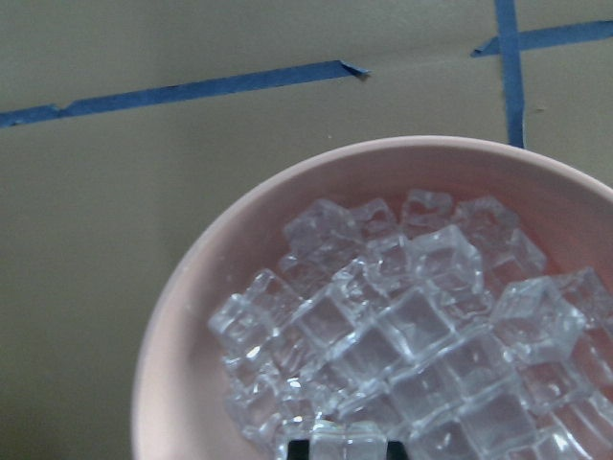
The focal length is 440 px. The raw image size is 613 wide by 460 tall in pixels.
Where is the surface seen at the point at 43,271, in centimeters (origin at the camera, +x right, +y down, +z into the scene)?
(-16.8, 2.7, 28.2)

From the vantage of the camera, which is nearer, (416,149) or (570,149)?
(416,149)

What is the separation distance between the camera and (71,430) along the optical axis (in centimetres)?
27.8

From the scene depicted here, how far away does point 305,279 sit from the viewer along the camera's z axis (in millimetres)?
202

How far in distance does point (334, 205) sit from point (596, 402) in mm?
128

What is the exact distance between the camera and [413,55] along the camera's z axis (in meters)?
0.245

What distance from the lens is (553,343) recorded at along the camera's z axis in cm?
16.6

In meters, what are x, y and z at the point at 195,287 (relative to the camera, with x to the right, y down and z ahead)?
(-0.044, 0.023, 0.175)

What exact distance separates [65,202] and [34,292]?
0.202ft

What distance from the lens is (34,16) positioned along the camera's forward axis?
0.284 m

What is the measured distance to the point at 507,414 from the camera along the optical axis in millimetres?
170

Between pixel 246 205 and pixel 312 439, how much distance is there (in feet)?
0.271

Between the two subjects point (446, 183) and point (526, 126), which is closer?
point (446, 183)

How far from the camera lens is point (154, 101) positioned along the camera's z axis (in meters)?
0.270

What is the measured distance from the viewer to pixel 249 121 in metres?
0.260

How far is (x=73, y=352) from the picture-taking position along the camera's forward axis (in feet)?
0.912

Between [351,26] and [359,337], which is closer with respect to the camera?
[359,337]

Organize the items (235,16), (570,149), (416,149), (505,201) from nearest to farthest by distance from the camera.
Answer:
(416,149), (505,201), (570,149), (235,16)

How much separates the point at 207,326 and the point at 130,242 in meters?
0.109

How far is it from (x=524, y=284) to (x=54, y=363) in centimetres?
27.5

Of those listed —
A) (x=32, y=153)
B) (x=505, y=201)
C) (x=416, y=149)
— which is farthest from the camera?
(x=32, y=153)

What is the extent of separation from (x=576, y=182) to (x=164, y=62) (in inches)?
9.14

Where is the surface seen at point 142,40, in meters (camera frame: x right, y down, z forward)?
(-0.102, -0.115, 0.271)
